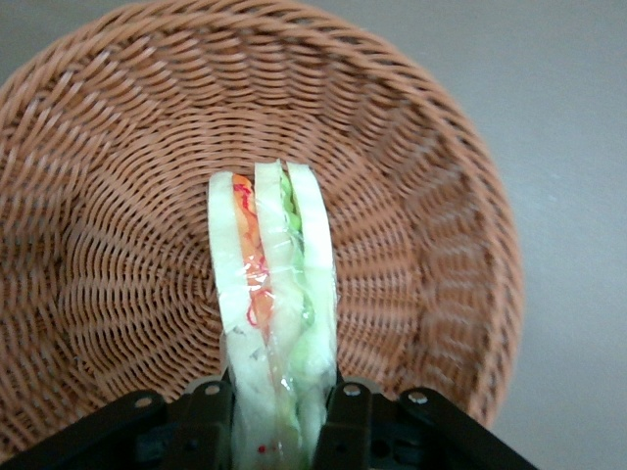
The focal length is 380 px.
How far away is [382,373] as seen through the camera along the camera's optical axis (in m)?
0.23

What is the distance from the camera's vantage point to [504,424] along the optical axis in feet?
0.82

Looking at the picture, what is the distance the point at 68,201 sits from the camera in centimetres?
22.0

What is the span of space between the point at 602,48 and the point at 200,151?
0.837 ft

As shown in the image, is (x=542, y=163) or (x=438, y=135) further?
(x=542, y=163)

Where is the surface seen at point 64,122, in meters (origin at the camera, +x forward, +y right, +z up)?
(0.195, -0.130, 0.061)

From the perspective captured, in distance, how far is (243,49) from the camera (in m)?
0.19

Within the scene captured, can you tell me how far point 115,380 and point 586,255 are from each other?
307mm

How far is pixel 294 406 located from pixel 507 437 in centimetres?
20.1

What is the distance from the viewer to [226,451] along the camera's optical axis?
0.10 meters

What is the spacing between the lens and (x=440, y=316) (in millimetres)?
219

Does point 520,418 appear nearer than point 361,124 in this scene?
No

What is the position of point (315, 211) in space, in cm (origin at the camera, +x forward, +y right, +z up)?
(16.3, 0.0, 1.3)

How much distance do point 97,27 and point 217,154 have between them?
7.9cm

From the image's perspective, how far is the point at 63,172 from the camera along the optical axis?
0.21 metres

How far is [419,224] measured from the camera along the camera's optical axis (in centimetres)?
22.1

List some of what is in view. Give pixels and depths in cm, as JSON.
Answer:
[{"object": "basket", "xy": [118, 246], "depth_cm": 22.0}, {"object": "sandwich", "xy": [272, 284], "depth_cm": 14.2}]

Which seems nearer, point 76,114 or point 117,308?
point 76,114
